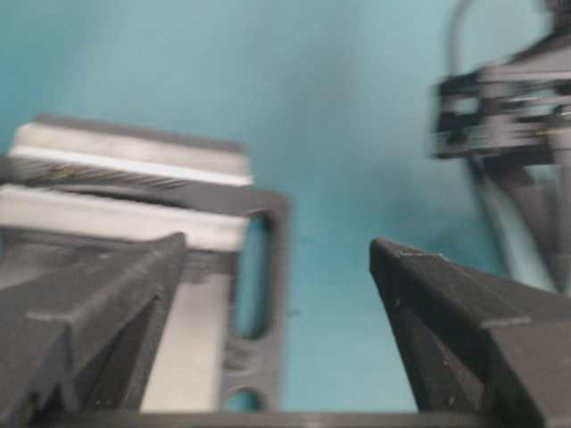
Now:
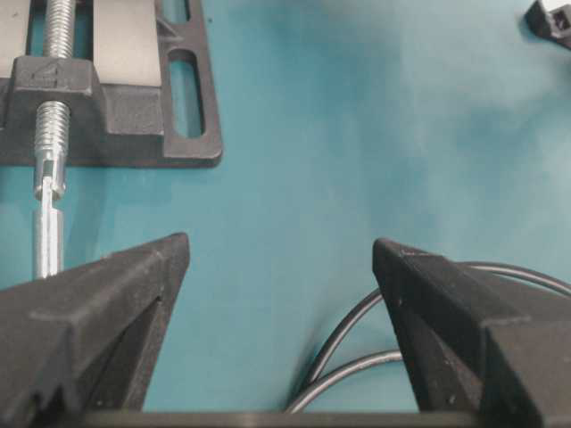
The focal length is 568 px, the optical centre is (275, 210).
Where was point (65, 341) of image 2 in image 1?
on the gripper
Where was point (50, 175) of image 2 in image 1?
out of view
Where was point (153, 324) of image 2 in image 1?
on the gripper
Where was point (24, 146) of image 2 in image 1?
out of view
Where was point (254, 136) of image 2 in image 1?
out of view
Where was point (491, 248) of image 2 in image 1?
out of view
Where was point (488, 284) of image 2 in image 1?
on the gripper
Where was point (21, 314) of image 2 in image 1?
on the gripper
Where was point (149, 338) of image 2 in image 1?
on the gripper
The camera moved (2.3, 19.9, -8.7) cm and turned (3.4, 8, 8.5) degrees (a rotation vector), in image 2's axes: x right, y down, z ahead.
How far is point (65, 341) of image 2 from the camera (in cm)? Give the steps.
In image 1: it moves with the camera, so can't triangulate
Estimated depth ≈ 9.3 cm
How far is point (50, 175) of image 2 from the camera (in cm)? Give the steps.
In image 1: out of view, so can't triangulate
Estimated depth ≈ 23.1 cm
